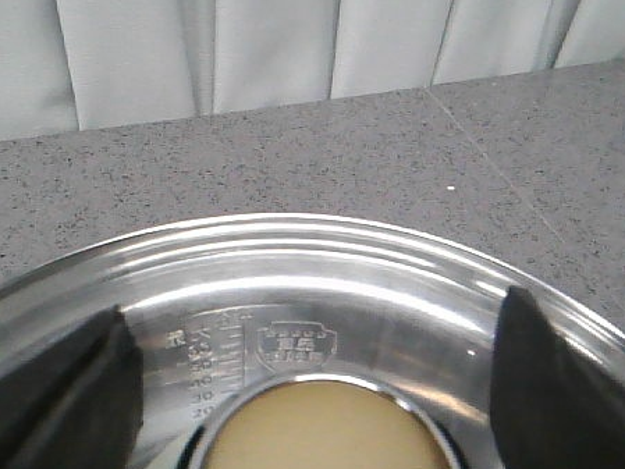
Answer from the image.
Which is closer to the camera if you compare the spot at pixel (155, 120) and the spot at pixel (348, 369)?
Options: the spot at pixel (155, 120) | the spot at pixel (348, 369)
the spot at pixel (348, 369)
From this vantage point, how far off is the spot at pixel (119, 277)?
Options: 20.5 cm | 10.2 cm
20.5 cm
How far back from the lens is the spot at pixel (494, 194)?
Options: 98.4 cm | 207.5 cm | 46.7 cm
46.7 cm
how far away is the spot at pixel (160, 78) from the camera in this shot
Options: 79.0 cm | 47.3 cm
47.3 cm
